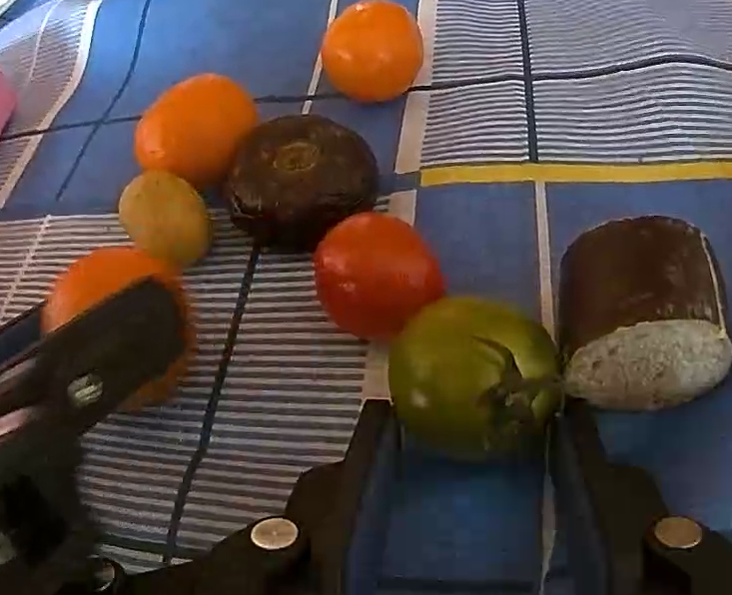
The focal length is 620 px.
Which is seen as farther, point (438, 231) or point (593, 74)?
point (593, 74)

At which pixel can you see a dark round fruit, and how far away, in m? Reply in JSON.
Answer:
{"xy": [302, 180], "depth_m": 0.160}

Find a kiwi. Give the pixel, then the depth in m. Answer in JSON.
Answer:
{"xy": [166, 217], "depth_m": 0.164}

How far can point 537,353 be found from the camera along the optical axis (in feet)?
0.365

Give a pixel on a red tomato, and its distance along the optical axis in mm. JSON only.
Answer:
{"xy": [376, 274], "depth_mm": 134}

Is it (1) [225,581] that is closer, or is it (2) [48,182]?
(1) [225,581]

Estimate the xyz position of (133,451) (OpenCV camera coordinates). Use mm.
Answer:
(-60, 39, 146)

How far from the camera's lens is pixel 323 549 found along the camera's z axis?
82 mm

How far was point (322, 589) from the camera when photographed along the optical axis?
0.248 feet

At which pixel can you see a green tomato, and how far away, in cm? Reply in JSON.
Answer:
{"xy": [471, 389], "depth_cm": 11.0}

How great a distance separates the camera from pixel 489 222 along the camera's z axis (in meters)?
0.161

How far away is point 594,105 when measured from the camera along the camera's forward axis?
0.178 meters

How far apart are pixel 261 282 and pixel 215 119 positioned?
0.169 ft

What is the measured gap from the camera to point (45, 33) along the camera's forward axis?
0.284 m

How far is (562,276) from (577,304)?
0.013 meters

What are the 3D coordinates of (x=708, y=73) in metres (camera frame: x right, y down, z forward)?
(0.114, -0.076, 0.174)

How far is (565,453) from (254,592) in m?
0.058

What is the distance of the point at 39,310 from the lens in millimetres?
147

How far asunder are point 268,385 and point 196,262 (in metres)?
0.049

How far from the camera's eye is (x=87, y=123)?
242 mm

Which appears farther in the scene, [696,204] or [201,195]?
[201,195]
